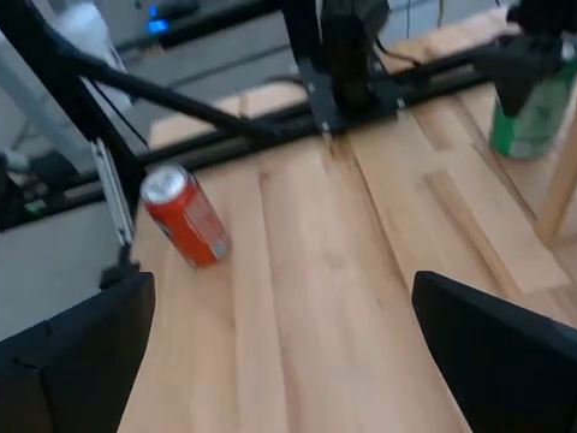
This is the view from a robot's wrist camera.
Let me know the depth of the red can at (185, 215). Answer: 41.3 cm
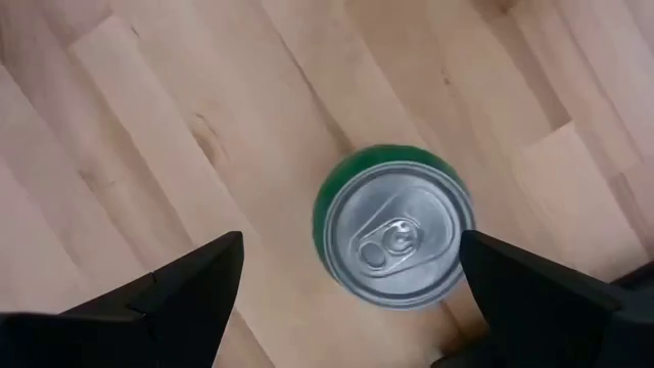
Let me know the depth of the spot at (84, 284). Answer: 26.2 cm
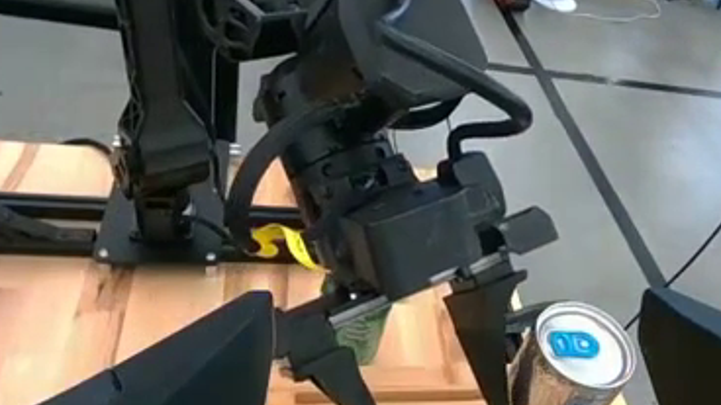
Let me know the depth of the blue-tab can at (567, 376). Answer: 29.8 cm
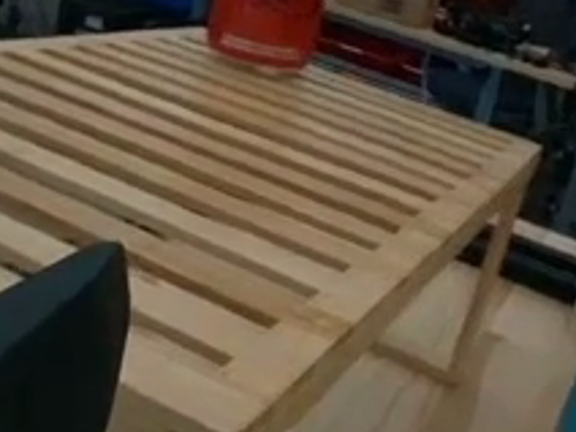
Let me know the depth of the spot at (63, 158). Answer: 32.2 cm
